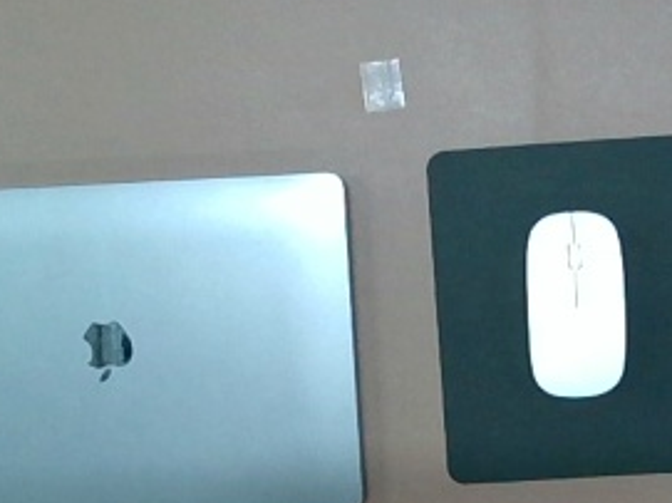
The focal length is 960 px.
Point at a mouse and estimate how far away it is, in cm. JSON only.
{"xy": [571, 251], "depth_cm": 58.7}
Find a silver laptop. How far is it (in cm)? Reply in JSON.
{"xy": [115, 350], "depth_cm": 59.9}
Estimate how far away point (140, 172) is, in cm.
59.3
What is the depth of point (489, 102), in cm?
58.0
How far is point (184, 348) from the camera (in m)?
0.597
